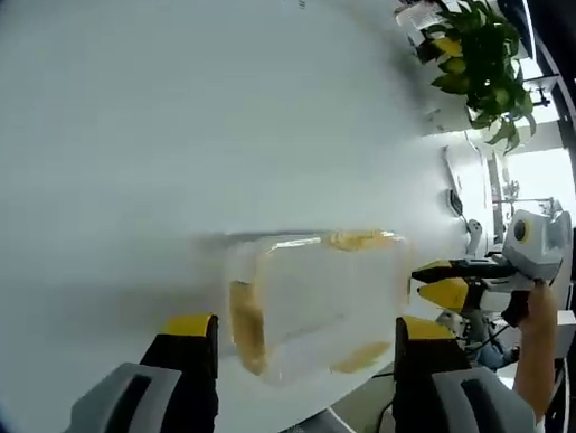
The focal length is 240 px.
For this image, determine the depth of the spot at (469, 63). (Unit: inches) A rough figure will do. The depth is 12 in.
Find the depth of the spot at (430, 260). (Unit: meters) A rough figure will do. Depth: 0.40 m.
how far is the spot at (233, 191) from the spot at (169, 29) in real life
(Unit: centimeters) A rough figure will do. approx 18 cm
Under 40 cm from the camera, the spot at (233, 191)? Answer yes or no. Yes.
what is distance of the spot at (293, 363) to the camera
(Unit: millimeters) It's roughly 214 mm from the lens.
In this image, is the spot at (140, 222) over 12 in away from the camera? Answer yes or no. No.
